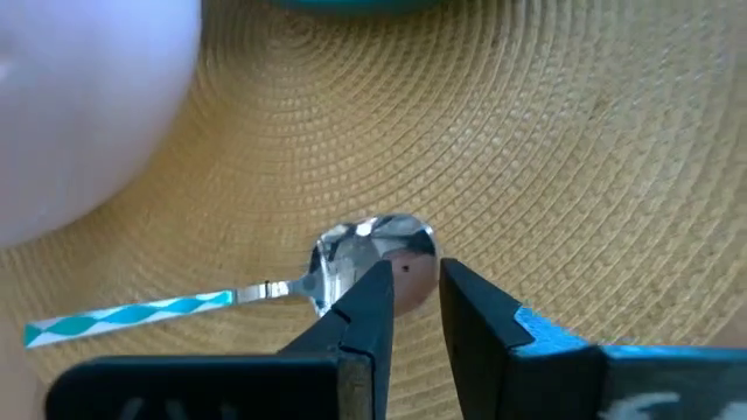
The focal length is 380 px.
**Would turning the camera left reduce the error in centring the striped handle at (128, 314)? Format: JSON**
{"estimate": "yes"}

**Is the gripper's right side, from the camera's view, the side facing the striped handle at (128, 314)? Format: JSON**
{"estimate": "no"}

